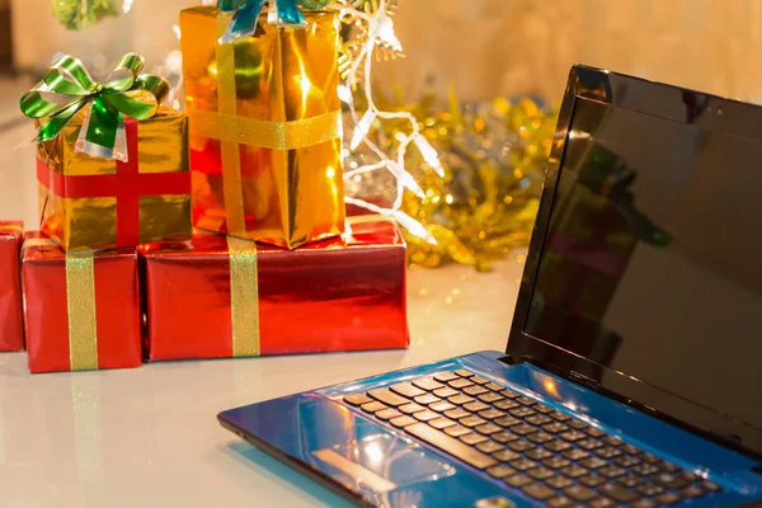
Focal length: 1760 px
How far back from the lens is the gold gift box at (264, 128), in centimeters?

Maybe 147.5 centimeters.

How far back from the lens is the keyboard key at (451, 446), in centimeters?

Maybe 125.5 centimeters.

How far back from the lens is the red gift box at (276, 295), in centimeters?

Maybe 149.5 centimeters.

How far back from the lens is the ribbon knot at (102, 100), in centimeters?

Maybe 144.0 centimeters.

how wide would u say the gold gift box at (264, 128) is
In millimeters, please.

Looks like 128 millimeters.

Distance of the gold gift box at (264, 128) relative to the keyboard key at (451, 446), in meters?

That's roughly 0.360 meters.

